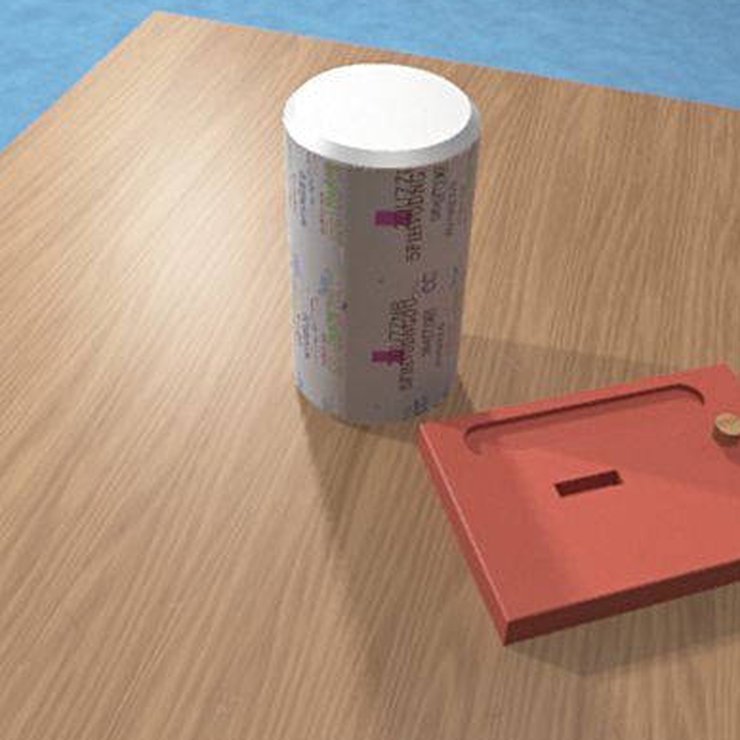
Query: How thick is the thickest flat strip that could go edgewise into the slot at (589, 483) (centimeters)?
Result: 0.7
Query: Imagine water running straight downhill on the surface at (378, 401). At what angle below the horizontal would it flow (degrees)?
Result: 90
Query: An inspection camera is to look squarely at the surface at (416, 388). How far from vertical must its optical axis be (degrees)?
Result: 90
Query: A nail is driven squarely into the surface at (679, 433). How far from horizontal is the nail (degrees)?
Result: 90
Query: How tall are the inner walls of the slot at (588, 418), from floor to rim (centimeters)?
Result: 0.3
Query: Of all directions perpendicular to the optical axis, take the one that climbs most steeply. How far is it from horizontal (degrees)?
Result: 47
